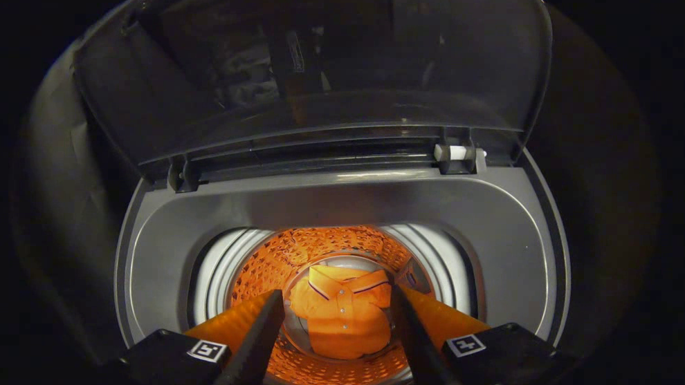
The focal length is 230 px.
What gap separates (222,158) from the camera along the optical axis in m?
0.167

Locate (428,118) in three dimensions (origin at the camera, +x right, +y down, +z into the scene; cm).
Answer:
(5.8, -5.8, 13.8)

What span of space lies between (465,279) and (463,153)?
11.7cm

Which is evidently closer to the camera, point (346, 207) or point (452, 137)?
point (452, 137)

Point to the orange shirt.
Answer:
(344, 318)

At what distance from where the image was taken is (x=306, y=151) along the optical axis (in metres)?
0.162

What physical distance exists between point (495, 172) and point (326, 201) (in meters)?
0.130

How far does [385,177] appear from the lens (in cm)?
14.6

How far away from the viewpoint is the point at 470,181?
137 millimetres

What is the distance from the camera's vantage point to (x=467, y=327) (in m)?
0.079

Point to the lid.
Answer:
(315, 58)

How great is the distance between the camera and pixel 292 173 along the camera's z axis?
0.162 metres

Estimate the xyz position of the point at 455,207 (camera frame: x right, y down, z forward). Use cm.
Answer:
(8.7, 1.2, 15.8)

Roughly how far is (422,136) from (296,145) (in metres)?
0.089

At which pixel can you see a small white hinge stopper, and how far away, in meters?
(457,153), 0.139 meters

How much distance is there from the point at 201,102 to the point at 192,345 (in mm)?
167

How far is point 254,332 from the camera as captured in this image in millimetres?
86

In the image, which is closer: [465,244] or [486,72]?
[486,72]

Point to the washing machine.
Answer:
(162, 272)

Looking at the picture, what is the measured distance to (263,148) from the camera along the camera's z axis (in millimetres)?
160

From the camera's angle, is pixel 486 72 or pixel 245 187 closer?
pixel 486 72

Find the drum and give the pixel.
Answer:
(329,249)
